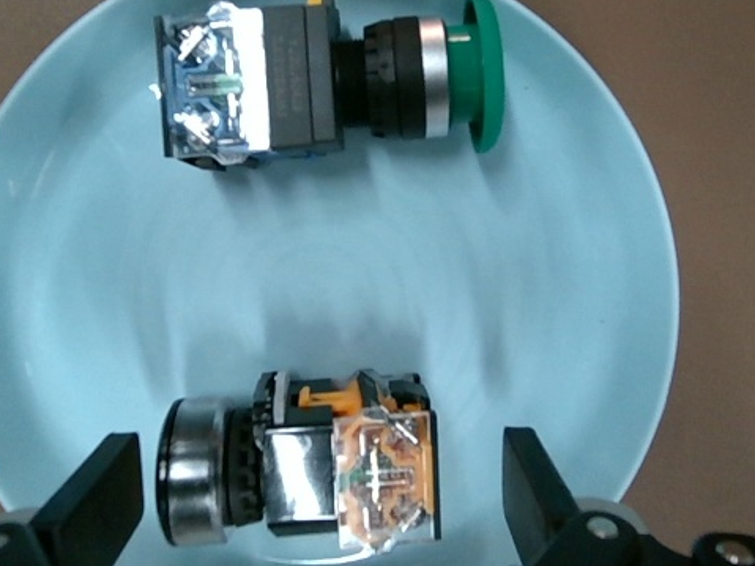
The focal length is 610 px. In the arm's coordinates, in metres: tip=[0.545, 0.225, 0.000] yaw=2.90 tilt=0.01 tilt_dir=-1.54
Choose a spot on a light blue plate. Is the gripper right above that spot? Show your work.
Light blue plate: at (123, 279)
Going straight down, the gripper lands at: (326, 442)
Gap right in the picture ≈ -0.055 m
Gap up in the picture ≈ 0.044 m
Picture right, in the arm's axes = (cos(yaw), sin(yaw)) = (cos(2.90), sin(2.90)) = (-0.971, 0.239)
Picture up, in the arm's axes = (-sin(yaw), cos(yaw)) = (-0.239, -0.971)
Move = gap right × picture right + gap up × picture up = -0.055 × (-0.971, 0.239) + 0.044 × (-0.239, -0.971) = (0.043, -0.056) m
Target = tip + move = (0.545, 0.225) + (0.043, -0.056) = (0.588, 0.169) m
Length of the move = √(0.043² + (-0.056)²) = 0.071 m
Lined up (within 0.02 m)? 0.071 ≥ 0.02, so no
